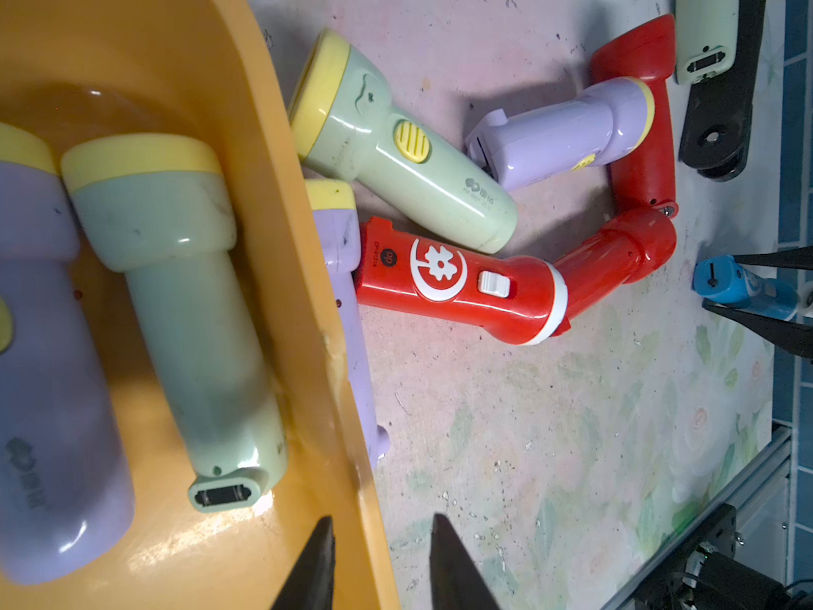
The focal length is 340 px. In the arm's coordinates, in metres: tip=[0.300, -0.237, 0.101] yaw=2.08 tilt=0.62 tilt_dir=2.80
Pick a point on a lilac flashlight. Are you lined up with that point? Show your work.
Lilac flashlight: at (10, 369)
Going straight down, the gripper lands at: (360, 493)
Gap right in the picture ≈ -0.089 m
Gap up in the picture ≈ 0.041 m
Picture right, in the arm's axes = (cos(yaw), sin(yaw)) = (cos(2.08), sin(2.08)) = (-0.487, 0.873)
Picture up, in the arm's axes = (-sin(yaw), cos(yaw)) = (-0.873, -0.487)
Move = gap right × picture right + gap up × picture up = -0.089 × (-0.487, 0.873) + 0.041 × (-0.873, -0.487) = (0.008, -0.098) m
New position = tip + move = (0.300, -0.237) + (0.008, -0.098) = (0.308, -0.335) m
Distance to move = √(0.008² + (-0.098)²) = 0.098 m
Lined up (within 0.02 m)? 0.098 ≥ 0.02, so no
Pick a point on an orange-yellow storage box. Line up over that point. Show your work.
Orange-yellow storage box: at (169, 52)
Going straight down, the gripper lands at: (360, 493)
Gap right in the picture ≈ -0.048 m
Gap up in the picture ≈ 0.129 m
Picture right, in the arm's axes = (cos(yaw), sin(yaw)) = (cos(2.08), sin(2.08)) = (-0.487, 0.873)
Picture up, in the arm's axes = (-sin(yaw), cos(yaw)) = (-0.873, -0.487)
Move = gap right × picture right + gap up × picture up = -0.048 × (-0.487, 0.873) + 0.129 × (-0.873, -0.487) = (-0.089, -0.105) m
New position = tip + move = (0.300, -0.237) + (-0.089, -0.105) = (0.211, -0.342) m
Distance to move = √((-0.089)² + (-0.105)²) = 0.138 m
Already lined up (within 0.02 m)? 0.138 ≥ 0.02, so no
